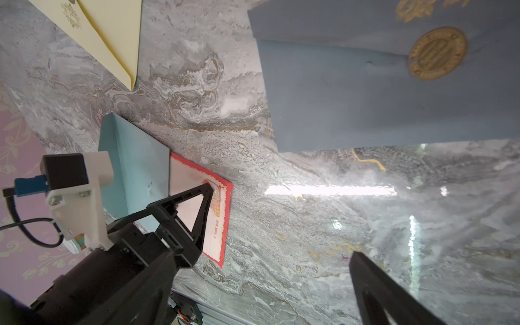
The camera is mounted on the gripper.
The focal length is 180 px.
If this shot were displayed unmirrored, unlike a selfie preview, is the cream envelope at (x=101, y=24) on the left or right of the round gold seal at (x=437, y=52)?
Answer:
Left.
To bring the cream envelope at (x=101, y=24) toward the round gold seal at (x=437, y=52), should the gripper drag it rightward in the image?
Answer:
Yes.
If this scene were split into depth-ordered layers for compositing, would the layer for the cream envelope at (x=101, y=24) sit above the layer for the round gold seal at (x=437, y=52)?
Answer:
No.
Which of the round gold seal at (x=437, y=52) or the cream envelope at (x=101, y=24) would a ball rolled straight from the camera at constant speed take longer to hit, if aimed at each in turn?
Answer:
The cream envelope.
